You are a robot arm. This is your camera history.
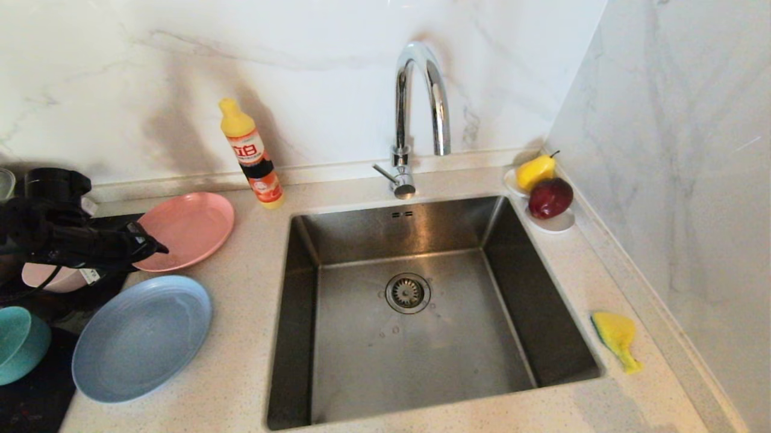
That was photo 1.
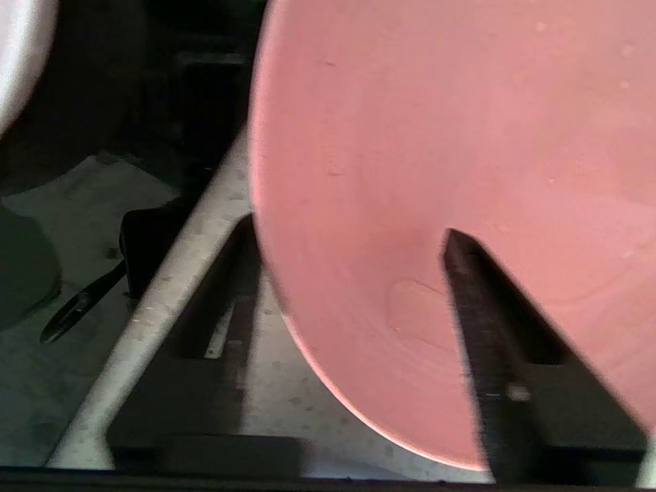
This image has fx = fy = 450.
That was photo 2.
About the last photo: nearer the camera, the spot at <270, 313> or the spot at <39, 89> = The spot at <39, 89>.
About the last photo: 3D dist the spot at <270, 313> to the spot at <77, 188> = 65 mm.
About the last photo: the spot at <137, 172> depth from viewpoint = 114 mm.
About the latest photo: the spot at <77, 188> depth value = 111 mm.
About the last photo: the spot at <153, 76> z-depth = 109 mm.
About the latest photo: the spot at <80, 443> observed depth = 127 mm.
